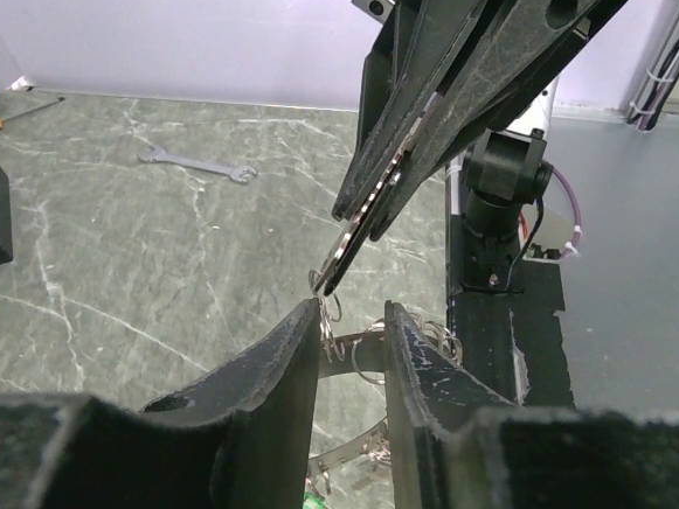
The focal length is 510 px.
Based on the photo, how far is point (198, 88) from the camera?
0.847 metres

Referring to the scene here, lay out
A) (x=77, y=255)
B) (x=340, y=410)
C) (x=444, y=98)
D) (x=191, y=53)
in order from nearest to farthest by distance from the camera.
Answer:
(x=444, y=98), (x=340, y=410), (x=77, y=255), (x=191, y=53)

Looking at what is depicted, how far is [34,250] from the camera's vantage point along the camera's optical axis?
23.94 inches

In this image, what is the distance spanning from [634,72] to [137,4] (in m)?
0.747

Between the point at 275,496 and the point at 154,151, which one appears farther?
the point at 154,151

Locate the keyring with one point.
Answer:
(357,343)

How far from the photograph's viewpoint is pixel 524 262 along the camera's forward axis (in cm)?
57.2

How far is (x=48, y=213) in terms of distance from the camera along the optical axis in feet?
2.126

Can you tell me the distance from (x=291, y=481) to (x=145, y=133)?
2.422ft

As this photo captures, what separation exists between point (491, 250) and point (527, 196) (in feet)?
0.300

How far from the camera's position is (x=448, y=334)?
517 mm

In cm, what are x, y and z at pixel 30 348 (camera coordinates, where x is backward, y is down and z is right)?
(-52.2, 9.4, -30.7)

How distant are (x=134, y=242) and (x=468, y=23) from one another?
55.4 centimetres

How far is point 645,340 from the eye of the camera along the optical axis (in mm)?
503

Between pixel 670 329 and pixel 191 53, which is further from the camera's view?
pixel 191 53

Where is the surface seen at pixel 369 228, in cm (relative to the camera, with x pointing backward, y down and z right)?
(-14.8, -0.8, 0.9)

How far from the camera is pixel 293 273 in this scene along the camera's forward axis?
576 millimetres

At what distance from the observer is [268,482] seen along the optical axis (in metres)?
0.078
